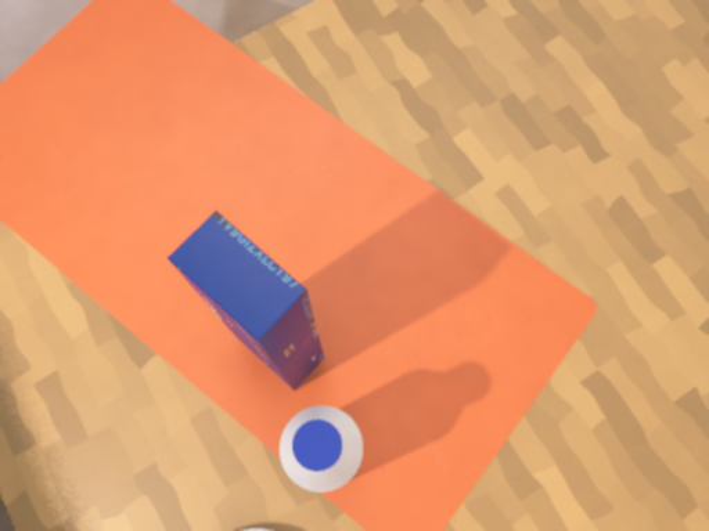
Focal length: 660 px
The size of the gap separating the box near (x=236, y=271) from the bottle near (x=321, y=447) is 31mm.
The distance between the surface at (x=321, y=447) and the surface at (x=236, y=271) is 117mm.
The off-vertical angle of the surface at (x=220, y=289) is 90 degrees.
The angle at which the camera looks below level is 73 degrees.
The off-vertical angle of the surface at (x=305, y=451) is 90 degrees.
